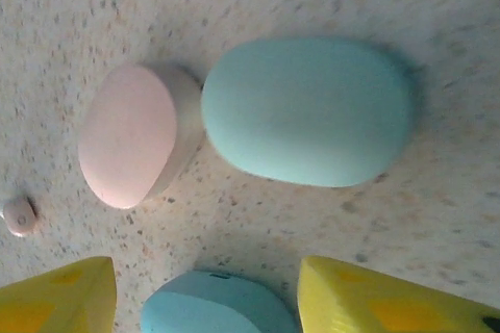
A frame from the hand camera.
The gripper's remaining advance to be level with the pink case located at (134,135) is 60 mm.
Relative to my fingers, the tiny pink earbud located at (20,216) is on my left.
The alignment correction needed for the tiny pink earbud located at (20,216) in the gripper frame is 101 mm to the left and 72 mm down.
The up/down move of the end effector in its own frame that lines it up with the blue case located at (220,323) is 49 mm down.
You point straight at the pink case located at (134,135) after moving 25 mm to the left and 5 mm up.
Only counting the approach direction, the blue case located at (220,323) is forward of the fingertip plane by 26 mm.
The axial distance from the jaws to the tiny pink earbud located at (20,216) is 110 mm.
